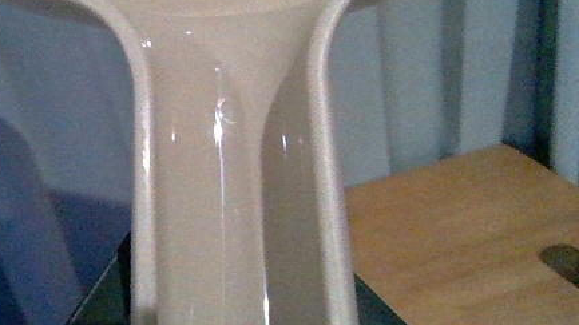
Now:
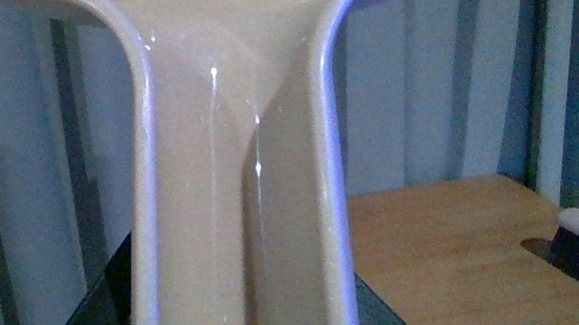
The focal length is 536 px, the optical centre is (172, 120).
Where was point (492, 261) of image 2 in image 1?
[505, 288]
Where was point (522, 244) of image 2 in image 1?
[541, 256]
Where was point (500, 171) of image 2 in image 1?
[505, 141]
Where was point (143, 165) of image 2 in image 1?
moved
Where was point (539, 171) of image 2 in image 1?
[555, 140]
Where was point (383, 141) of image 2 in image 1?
[360, 125]
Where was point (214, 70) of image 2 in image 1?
moved
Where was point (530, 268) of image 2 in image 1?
[554, 298]
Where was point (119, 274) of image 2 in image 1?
on the gripper
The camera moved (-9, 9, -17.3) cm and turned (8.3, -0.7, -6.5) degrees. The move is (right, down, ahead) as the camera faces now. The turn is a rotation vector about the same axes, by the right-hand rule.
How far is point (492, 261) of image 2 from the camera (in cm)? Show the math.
Same point in image 1: (505, 288)
Lens distortion: small
Without the rotation = (505, 288) rotated by (-8.3, 0.7, 6.5) degrees = (509, 420)
Parallax in y = 420 − 261 = 159 px
Pixels from centre = 420 − 120 = 300 px
Depth = (focal length × move down − pixels from centre × move ahead) ÷ parallax = (536 × 9 − 300 × (-17.3)) ÷ 159 = (4824 − (-5190)) ÷ 159 = 10014 ÷ 159 = 63.0 cm
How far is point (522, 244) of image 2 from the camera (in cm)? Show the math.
Same point in image 1: (541, 256)
Lens distortion: small
Without the rotation = (541, 256) rotated by (-8.3, 0.7, 6.5) degrees = (548, 389)
Parallax in y = 389 − 244 = 145 px
Pixels from centre = 389 − 120 = 269 px
Depth = (focal length × move down − pixels from centre × move ahead) ÷ parallax = (536 × 9 − 269 × (-17.3)) ÷ 145 = (4824 − (-4653.7)) ÷ 145 = 9477.7 ÷ 145 = 65.4 cm
